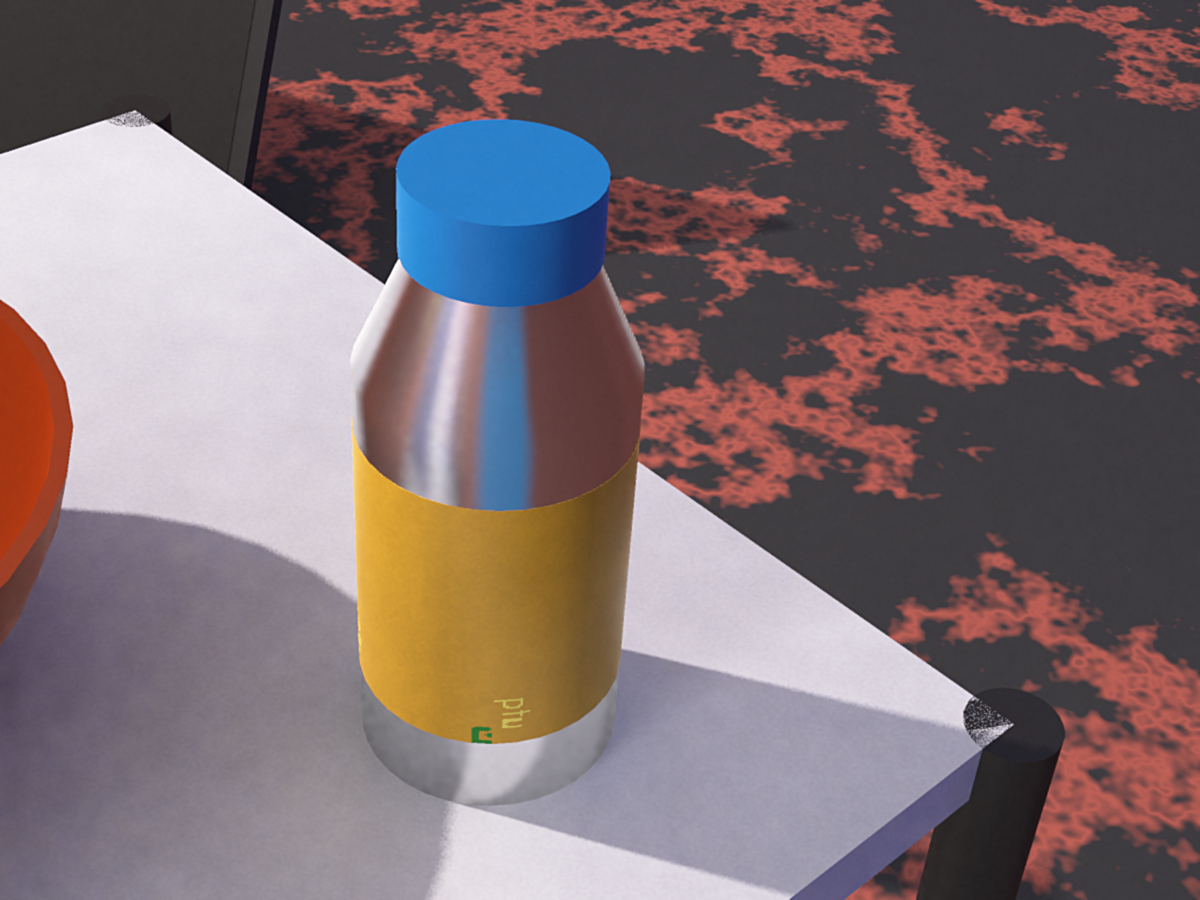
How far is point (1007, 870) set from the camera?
342 millimetres

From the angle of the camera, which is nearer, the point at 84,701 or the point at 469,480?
the point at 469,480

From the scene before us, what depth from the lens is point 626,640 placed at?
342mm

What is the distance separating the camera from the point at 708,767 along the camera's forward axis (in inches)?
12.52

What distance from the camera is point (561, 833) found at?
1.000ft

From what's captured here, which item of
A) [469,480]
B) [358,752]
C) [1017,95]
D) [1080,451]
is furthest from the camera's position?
[1017,95]

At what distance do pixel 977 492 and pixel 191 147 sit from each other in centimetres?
38.0

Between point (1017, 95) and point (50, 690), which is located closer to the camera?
point (50, 690)

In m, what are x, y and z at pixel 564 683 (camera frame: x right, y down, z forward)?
(-0.006, 0.037, 0.296)

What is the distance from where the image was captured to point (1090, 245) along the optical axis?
933 mm

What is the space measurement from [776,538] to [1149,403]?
20.4cm

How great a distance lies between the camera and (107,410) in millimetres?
387

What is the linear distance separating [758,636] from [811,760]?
3.1 cm

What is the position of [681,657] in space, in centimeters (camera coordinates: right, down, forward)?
(1.5, 3.8, 33.9)

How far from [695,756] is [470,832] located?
1.66 inches

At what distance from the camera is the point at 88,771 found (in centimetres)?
30.9

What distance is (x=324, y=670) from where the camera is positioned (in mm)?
331
